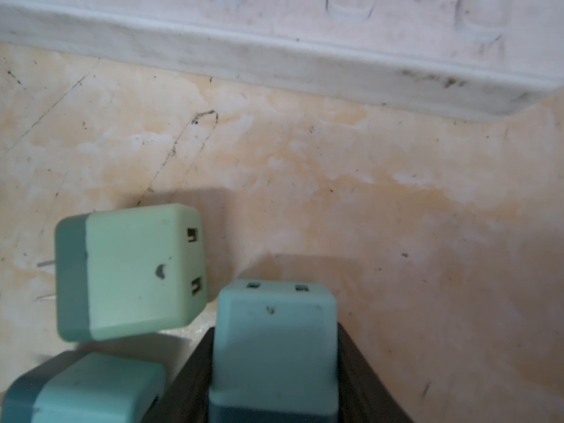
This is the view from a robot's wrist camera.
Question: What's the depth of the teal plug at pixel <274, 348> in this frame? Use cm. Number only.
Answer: 7.4

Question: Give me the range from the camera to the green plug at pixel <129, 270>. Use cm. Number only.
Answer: 7.7

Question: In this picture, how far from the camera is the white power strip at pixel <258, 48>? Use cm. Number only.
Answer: 8.2

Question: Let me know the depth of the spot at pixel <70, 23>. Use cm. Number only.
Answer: 8.7

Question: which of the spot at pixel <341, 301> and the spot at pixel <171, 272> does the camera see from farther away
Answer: spot at pixel <341, 301>

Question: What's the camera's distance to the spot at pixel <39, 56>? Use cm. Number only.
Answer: 11.1

